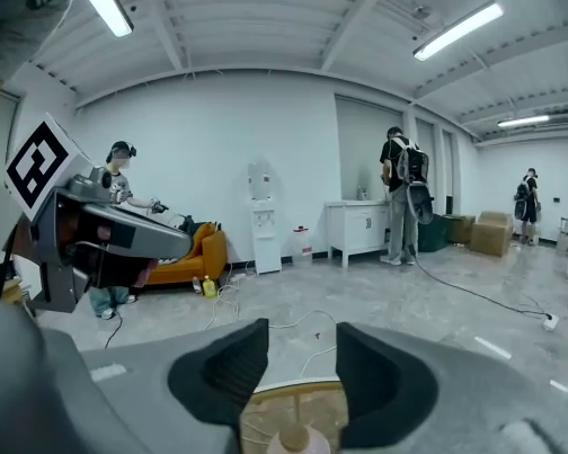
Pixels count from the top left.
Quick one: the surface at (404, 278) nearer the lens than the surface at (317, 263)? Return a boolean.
True
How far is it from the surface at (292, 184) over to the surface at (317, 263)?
Around 1.14 m.
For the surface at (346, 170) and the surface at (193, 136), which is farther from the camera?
The surface at (346, 170).
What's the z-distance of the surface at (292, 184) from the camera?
Around 2.25 m.
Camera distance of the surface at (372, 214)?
Around 1.99 m.
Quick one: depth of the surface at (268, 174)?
Around 2.02 m.
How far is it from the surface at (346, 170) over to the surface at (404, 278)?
Around 1.78 m.
